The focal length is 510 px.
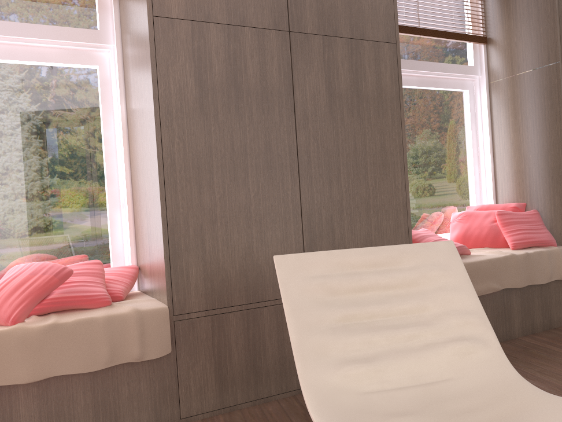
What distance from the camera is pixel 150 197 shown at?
241 cm

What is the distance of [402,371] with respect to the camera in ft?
5.30

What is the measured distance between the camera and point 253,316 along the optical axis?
7.98ft

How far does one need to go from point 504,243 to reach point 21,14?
327cm

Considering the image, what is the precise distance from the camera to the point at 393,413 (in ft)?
4.89

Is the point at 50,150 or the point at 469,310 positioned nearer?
the point at 469,310

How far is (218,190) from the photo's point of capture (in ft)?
7.77

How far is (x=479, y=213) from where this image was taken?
379cm

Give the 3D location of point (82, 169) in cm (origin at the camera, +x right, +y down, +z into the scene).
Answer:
(-107, -22, 278)

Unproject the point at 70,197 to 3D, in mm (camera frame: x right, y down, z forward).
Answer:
(-1128, -74, 2750)

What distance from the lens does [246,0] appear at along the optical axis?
2.46 metres

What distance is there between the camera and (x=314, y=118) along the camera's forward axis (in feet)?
8.59

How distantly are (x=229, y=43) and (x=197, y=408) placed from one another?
1679 mm

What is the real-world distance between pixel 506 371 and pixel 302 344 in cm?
65

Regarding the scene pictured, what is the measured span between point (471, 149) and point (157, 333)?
117 inches

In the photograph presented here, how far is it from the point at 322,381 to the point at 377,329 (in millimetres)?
283

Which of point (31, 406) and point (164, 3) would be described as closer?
point (31, 406)

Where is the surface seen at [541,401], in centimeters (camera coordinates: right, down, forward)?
(74, 54, 144)

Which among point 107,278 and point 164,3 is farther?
point 107,278

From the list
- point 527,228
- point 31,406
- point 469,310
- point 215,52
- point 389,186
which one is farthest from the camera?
point 527,228

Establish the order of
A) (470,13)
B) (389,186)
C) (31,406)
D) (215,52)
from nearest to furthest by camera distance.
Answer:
(31,406)
(215,52)
(389,186)
(470,13)

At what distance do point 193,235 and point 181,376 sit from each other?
0.62 metres

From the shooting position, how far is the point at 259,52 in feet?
8.15
